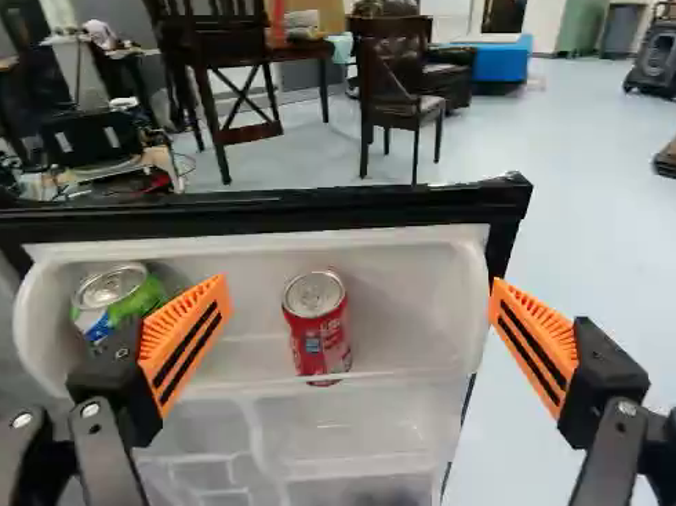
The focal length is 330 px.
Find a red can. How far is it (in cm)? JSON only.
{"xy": [319, 328], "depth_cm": 26.5}
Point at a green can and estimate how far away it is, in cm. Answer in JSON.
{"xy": [117, 301], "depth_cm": 25.2}
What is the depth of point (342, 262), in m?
0.306
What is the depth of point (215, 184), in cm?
206.6
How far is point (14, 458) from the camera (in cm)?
8.4
